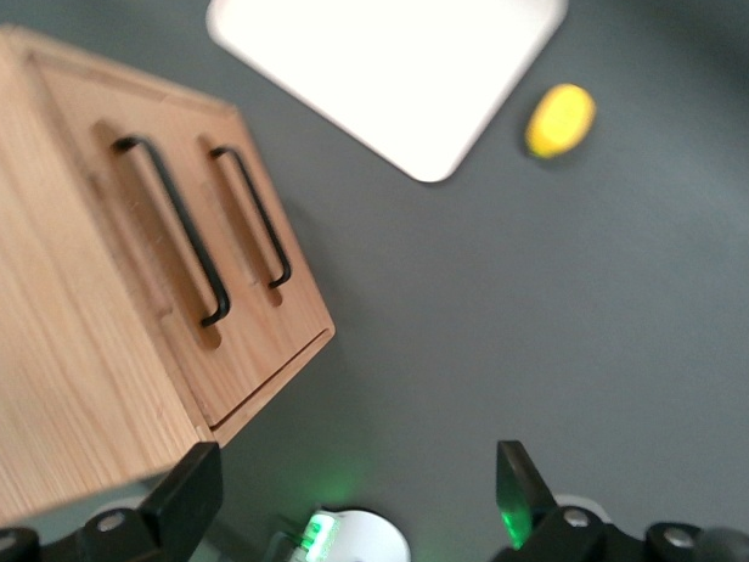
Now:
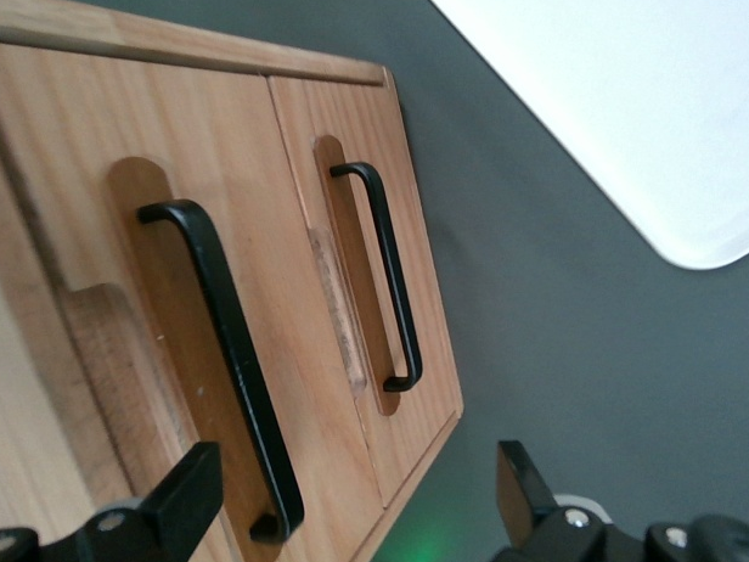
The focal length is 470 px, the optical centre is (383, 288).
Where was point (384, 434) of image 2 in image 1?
[276, 318]
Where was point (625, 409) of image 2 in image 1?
[431, 287]
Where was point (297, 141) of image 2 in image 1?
[186, 134]
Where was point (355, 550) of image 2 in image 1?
[269, 375]
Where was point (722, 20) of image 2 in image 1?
[408, 53]
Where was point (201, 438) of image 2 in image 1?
[163, 264]
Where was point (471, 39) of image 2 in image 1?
[283, 79]
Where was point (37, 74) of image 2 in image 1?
[59, 76]
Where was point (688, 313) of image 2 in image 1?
[444, 213]
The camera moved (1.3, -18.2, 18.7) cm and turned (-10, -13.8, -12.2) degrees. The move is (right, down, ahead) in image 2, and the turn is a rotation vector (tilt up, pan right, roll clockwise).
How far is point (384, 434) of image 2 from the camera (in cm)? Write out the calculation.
Same point in image 1: (276, 318)
Lens distortion: small
With the camera's turn undone = (276, 318) rotated by (10, 13.8, 12.2) degrees = (395, 225)
Shift in y = 225 - 434 = -209 px
Pixels from centre = 225 - 288 = -63 px
Depth = (focal length * move down - pixels from centre * move ahead) / shift = (470 * (-18.2) - (-63) * 18.7) / (-209) = (-8554 - (-1178.1)) / (-209) = -7375.9 / (-209) = 35.3 cm
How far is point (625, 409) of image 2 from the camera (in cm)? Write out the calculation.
Same point in image 1: (431, 287)
Lens distortion: small
With the camera's turn undone = (431, 287) rotated by (10, 13.8, 12.2) degrees = (560, 226)
Shift in y = 226 - 409 = -183 px
Pixels from centre = 226 - 288 = -62 px
Depth = (focal length * move down - pixels from centre * move ahead) / shift = (470 * (-18.2) - (-62) * 18.7) / (-183) = (-8554 - (-1159.4)) / (-183) = -7394.6 / (-183) = 40.4 cm
